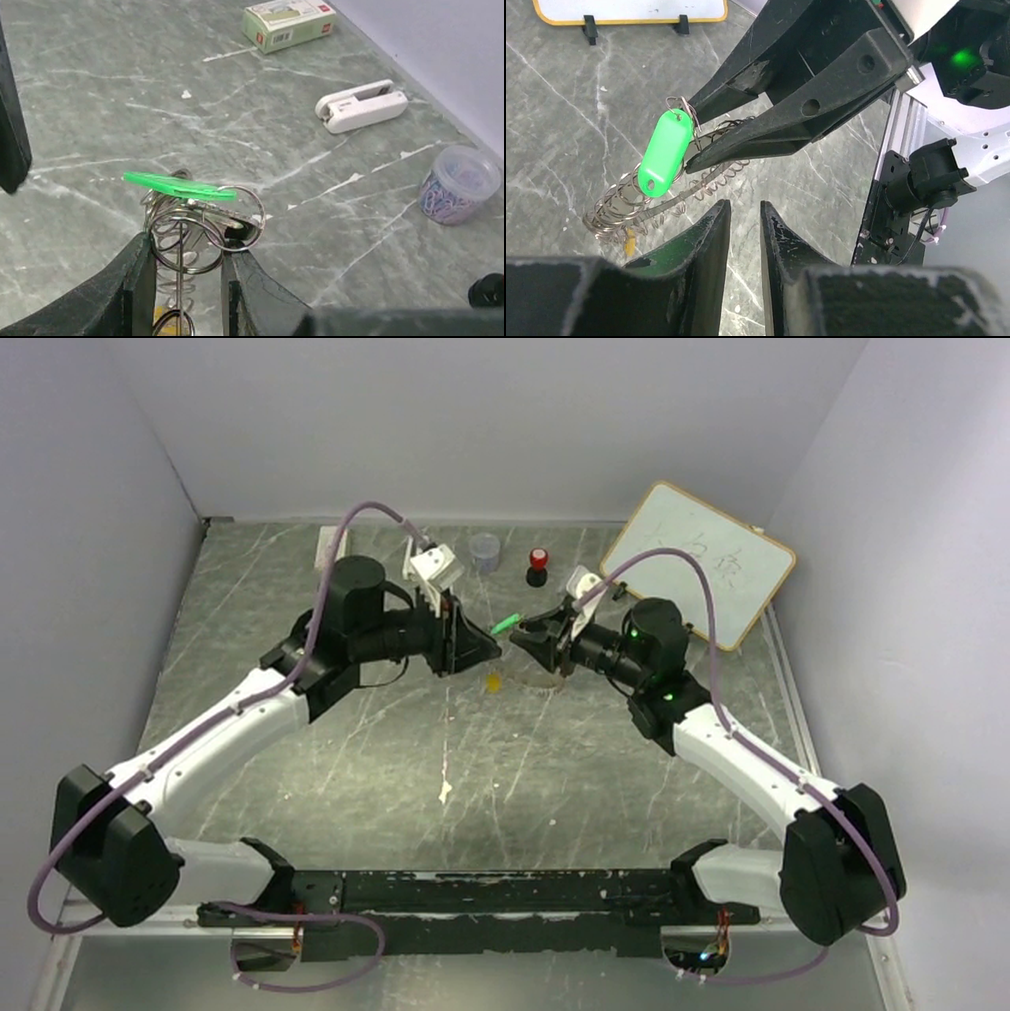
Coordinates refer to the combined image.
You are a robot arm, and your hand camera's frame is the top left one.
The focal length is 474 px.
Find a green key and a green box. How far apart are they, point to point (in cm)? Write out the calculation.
Green key: pixel (178, 187), depth ≈ 13.1 cm
Green box: pixel (290, 20), depth ≈ 58.3 cm
Offset across the image ≈ 23.4 cm
Depth offset = 58.3 - 13.1 = 45.2 cm
Straight-line distance = √(offset across the image² + depth offset²) = √(23.4² + 45.2²) = 50.9 cm
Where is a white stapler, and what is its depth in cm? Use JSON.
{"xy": [363, 103], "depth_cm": 51.9}
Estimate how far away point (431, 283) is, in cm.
42.6
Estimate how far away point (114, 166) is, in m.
0.47
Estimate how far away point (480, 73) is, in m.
0.54
